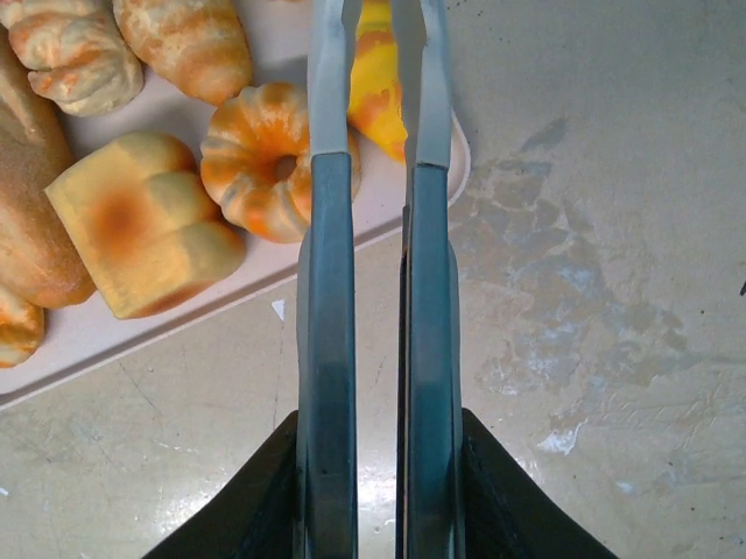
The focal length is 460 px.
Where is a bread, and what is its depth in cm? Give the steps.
Location: (133, 204)
Edge pixels: (101, 148), (190, 297)
Size in pixels = sqrt((190 - 101)**2 + (297 - 148)**2) = 174 px
Physical size ~ 9.5 cm
Distance = focal length * physical size / size in pixels = 460 * 9.5 / 174 = 25.1 cm
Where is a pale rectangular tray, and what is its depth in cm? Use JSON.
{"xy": [86, 337], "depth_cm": 30.5}
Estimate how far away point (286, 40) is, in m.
0.291
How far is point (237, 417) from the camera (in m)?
0.300
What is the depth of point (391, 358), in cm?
29.0
